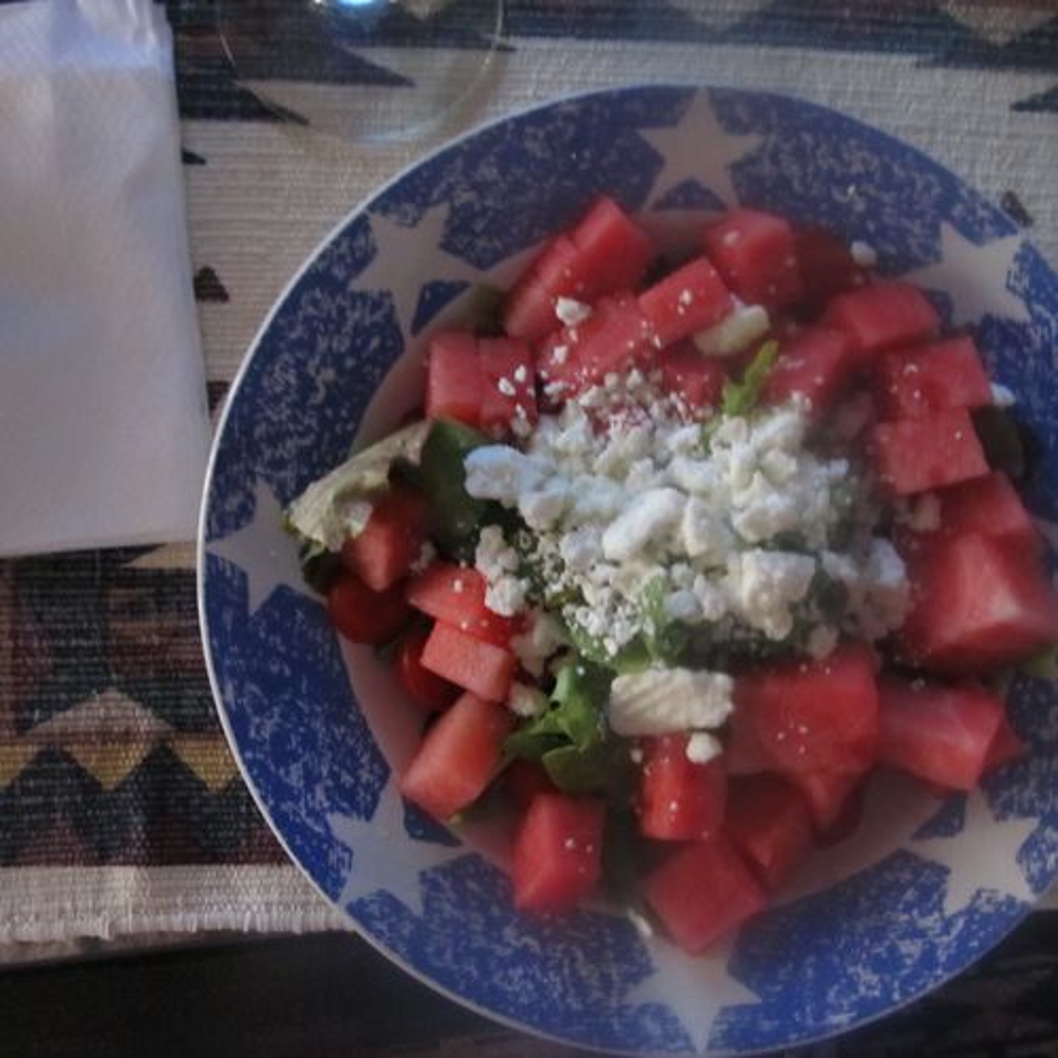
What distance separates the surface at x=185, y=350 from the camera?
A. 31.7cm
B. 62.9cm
B.

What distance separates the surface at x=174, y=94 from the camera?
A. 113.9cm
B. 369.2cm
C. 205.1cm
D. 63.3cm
D.

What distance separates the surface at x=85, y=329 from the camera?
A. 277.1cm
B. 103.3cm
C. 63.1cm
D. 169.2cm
C.

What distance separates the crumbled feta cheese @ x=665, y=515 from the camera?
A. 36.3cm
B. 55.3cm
B.

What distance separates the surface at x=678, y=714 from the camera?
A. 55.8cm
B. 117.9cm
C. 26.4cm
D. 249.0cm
A.

